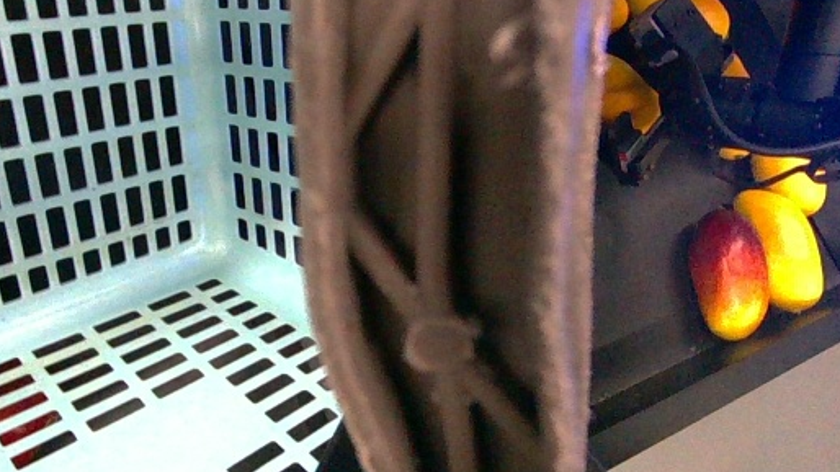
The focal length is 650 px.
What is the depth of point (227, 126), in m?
0.33
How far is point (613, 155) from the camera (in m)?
0.53
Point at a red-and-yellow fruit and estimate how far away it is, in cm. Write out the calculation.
Pixel: (726, 271)
Edge pixels: (693, 283), (766, 265)
Span in pixels = √((766 - 693)² + (283 - 265)²) = 75 px
Physical span ≈ 6.5 cm
Distance from the camera = focal length × physical span / span in pixels = 650 × 6.5 / 75 = 56.3 cm
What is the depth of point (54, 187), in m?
0.29
